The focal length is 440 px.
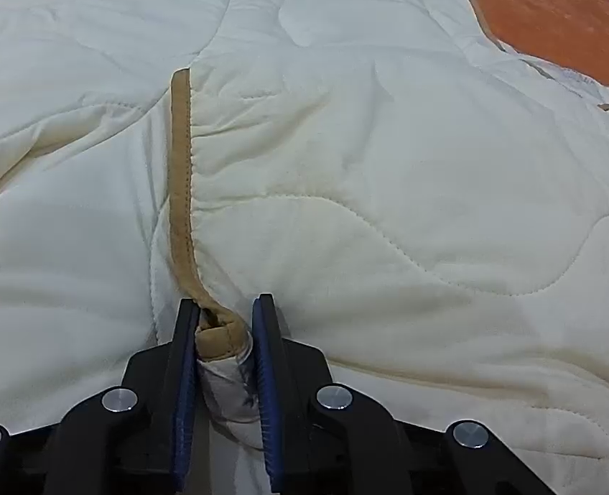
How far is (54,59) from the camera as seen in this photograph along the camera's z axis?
144 millimetres

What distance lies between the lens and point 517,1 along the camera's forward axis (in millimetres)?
411

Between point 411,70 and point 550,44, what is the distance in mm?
289

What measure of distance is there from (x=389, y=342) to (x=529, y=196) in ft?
0.217

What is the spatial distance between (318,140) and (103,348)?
0.272 ft

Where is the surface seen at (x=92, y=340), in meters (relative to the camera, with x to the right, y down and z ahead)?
(-0.049, 0.023, 0.096)

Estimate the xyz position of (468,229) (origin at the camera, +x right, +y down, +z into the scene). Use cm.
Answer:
(4.6, -0.4, 11.9)

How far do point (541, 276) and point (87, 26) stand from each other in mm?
204

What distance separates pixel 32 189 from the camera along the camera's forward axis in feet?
0.352

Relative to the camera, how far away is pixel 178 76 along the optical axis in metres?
0.140

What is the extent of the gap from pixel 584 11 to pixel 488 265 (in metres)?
0.626

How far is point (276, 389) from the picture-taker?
8.3 cm

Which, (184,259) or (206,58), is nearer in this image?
(184,259)

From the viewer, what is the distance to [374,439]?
0.226ft

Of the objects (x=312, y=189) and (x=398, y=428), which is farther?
(x=312, y=189)

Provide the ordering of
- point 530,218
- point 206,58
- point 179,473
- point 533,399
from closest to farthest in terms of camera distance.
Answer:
point 179,473 < point 533,399 < point 530,218 < point 206,58

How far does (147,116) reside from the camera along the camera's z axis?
5.33 inches

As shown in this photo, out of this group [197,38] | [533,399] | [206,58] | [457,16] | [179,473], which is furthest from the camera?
[457,16]

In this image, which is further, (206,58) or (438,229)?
(206,58)

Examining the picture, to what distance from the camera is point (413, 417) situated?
9.7 centimetres

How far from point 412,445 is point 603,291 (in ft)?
0.293

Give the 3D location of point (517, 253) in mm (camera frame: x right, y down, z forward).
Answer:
(62, 3, 118)

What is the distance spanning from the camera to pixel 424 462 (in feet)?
0.229
